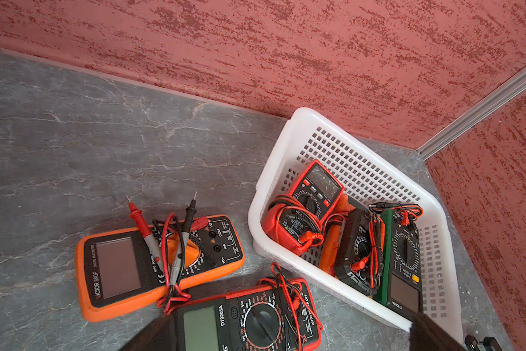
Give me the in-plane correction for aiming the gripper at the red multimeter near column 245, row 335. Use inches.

2 inches left, 7 inches down.

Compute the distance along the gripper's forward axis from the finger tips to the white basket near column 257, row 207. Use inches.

7 inches.

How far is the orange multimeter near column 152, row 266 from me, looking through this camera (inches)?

10 inches.

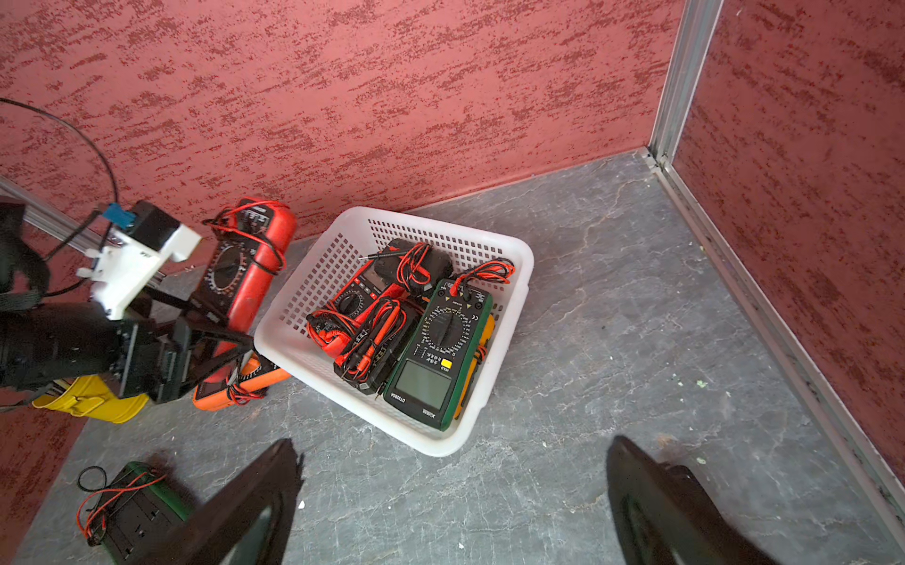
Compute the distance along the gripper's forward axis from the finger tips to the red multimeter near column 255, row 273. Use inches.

9 inches.

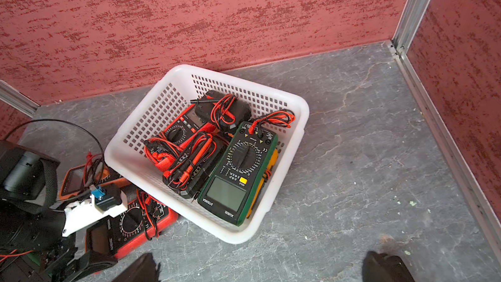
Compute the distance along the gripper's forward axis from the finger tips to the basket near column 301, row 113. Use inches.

12 inches.

